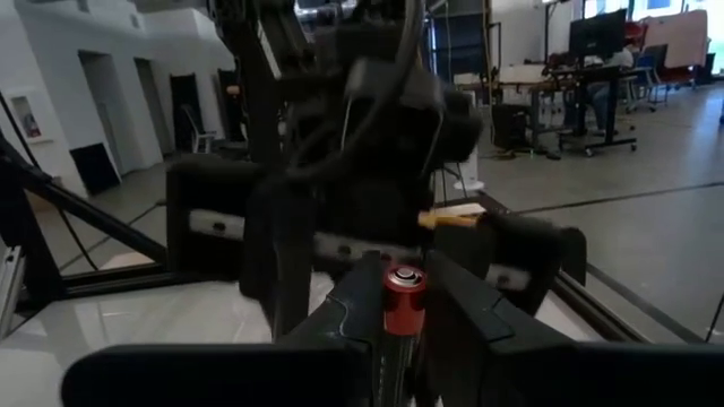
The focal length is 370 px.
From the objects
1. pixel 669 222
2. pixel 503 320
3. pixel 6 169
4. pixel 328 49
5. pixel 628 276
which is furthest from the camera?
pixel 669 222

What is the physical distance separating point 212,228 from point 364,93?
0.098 m

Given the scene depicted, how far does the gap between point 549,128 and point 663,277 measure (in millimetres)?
3346

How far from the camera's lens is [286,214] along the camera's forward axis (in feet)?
0.520

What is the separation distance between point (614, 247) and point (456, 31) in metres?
3.850

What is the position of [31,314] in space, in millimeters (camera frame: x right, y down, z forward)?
(-506, 166, 552)

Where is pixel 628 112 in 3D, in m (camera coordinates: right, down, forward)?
(3.759, -1.323, 5.182)

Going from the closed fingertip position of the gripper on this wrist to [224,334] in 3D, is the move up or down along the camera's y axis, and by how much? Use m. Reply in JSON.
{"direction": "down", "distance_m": 0.142}

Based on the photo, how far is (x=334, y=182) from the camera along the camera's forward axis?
18.2cm

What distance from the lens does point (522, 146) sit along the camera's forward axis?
186.75 inches

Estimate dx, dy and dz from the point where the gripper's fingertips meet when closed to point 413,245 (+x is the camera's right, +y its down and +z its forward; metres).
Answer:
(0.014, 0.002, 0.079)

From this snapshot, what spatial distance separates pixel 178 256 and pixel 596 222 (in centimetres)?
296.9

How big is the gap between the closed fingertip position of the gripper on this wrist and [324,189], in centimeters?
8.3

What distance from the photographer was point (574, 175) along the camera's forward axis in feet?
11.837

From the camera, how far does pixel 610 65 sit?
3852mm

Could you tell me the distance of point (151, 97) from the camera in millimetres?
5683

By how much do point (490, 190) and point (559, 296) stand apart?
325.7 cm

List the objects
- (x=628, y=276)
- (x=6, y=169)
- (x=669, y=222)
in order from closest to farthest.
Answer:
1. (x=6, y=169)
2. (x=628, y=276)
3. (x=669, y=222)

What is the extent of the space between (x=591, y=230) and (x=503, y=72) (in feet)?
10.330

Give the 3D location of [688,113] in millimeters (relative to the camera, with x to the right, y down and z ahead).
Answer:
(4787, -1356, 5377)

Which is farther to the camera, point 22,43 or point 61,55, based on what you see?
point 61,55

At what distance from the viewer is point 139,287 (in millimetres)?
587

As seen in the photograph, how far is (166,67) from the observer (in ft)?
18.348

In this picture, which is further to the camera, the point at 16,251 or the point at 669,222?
the point at 669,222

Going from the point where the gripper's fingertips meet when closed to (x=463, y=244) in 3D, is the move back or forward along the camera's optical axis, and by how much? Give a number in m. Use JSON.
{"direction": "forward", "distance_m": 0.063}

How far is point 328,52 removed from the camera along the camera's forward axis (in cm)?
22.0

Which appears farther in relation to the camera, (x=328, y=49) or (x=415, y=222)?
(x=328, y=49)
